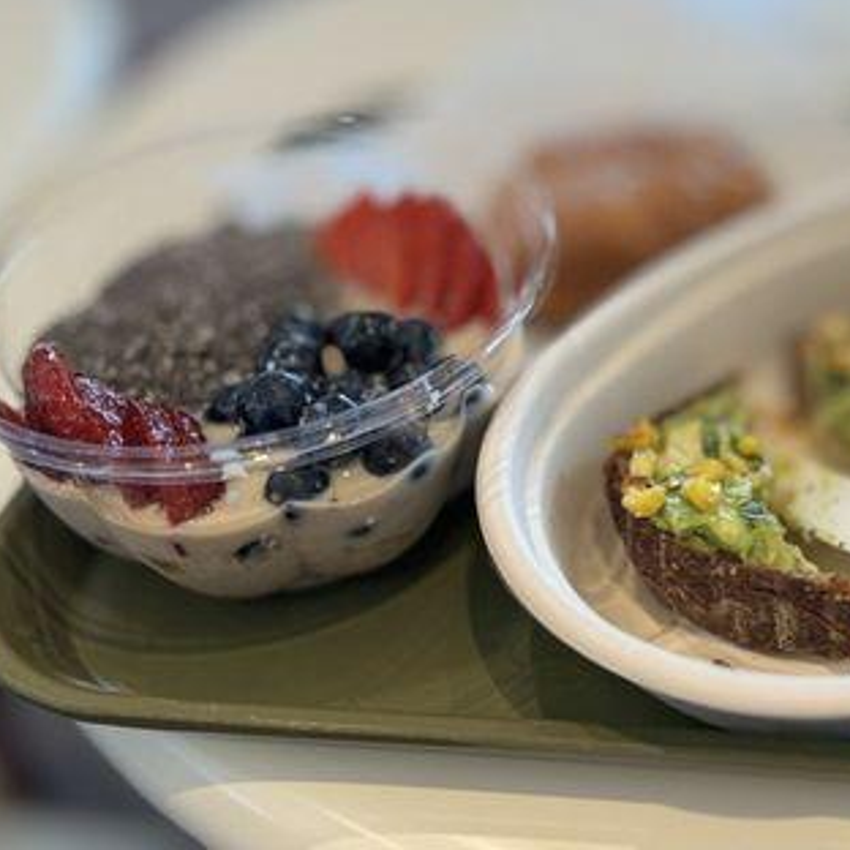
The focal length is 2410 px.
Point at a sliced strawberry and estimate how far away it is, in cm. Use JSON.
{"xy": [115, 429], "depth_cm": 58.4}
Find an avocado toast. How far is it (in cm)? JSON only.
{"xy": [726, 535], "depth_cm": 58.1}
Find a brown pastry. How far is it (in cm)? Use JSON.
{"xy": [630, 200], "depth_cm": 77.2}
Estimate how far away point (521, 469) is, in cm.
60.3
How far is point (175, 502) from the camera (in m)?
0.58
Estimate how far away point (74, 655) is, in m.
0.60
